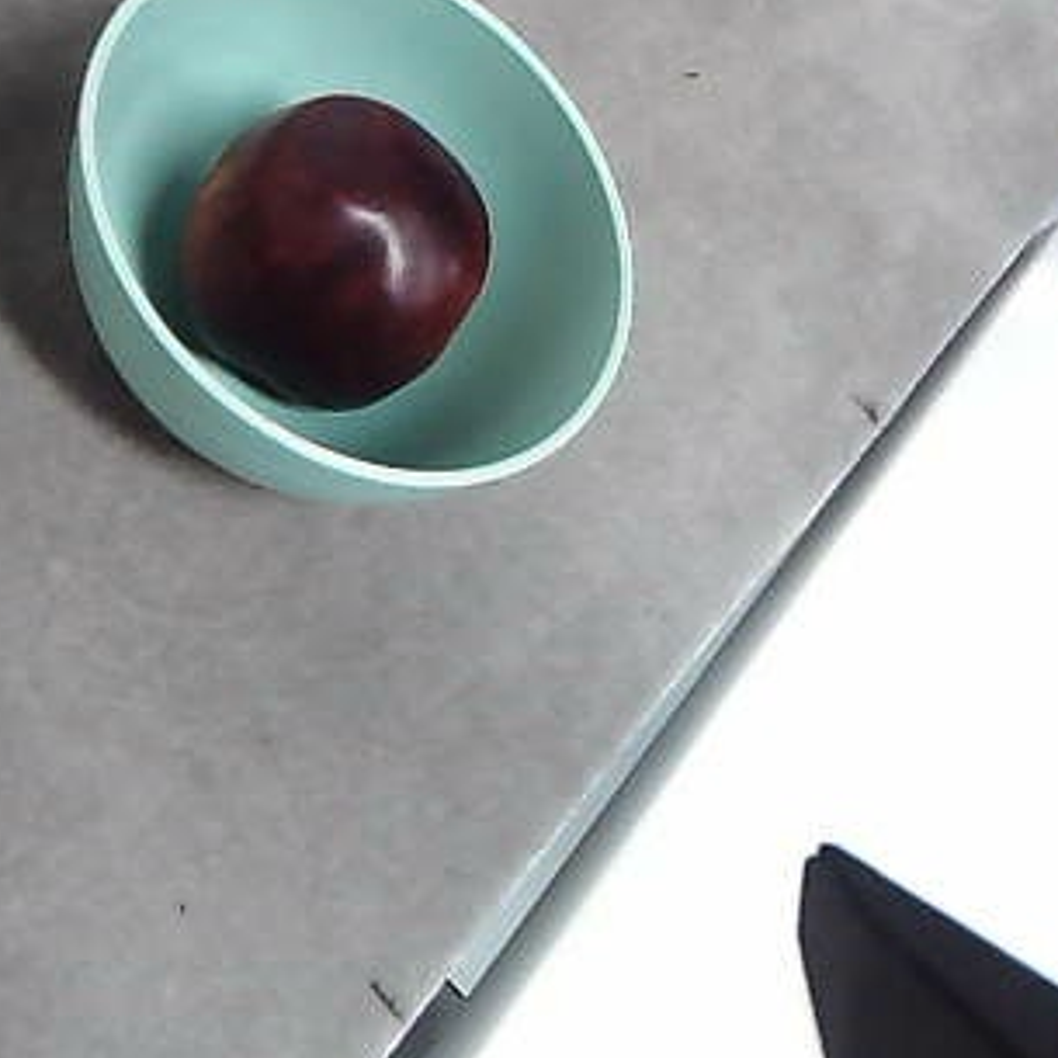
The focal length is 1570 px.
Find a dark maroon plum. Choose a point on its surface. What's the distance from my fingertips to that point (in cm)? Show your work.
Where the fingertips would meet: at (372, 897), depth ~ 12.3 cm
Dark maroon plum: at (338, 223), depth ~ 29.8 cm
Ahead = object depth - fingertip depth = 29.8 - 12.3 = 17.5 cm
Right of the fingertips ~ -0.5 cm
Down from the fingertips ~ -8.6 cm
Distance = sqrt(ahead**2 + right**2 + down**2) = sqrt(17.5**2 + (-0.5)**2 + (-8.6)**2) = 19.5 cm
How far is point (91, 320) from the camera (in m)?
0.313
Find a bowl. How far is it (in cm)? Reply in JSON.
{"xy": [258, 22], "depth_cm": 34.1}
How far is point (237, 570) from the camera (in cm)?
32.9
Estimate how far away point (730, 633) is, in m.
0.391
